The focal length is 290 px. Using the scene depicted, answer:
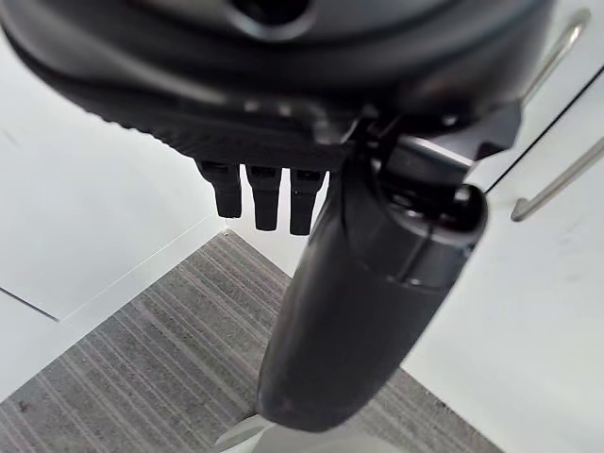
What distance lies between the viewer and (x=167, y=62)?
4.5 centimetres

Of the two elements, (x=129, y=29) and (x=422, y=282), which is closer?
(x=129, y=29)

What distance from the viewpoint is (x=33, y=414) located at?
0.523 m

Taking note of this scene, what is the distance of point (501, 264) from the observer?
0.311 meters

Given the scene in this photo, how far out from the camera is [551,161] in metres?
0.216

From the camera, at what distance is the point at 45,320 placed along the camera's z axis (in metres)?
0.498

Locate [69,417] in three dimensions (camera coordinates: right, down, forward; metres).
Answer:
(-0.464, 0.342, 0.531)

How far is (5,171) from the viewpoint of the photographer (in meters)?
0.320

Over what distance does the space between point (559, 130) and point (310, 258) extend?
0.227 meters

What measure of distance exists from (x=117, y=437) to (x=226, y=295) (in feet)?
1.070

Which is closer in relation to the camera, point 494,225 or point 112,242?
point 494,225

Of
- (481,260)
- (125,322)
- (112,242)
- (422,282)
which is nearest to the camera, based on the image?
(422,282)

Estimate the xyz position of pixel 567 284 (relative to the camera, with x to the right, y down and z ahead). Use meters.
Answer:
(0.248, 0.047, 0.278)

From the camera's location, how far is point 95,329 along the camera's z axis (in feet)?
2.030

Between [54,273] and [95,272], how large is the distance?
7.1 cm

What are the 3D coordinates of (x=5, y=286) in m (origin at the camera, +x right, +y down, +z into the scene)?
(-0.443, 0.071, 0.401)

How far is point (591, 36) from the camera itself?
6.37 inches

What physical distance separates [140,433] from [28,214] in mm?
438

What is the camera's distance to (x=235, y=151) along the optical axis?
0.070 m

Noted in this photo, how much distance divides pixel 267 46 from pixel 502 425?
29.59 inches

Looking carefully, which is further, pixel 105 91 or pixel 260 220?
pixel 260 220

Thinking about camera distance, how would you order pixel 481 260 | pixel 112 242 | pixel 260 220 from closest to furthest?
1. pixel 260 220
2. pixel 481 260
3. pixel 112 242

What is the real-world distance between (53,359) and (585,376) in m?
0.892
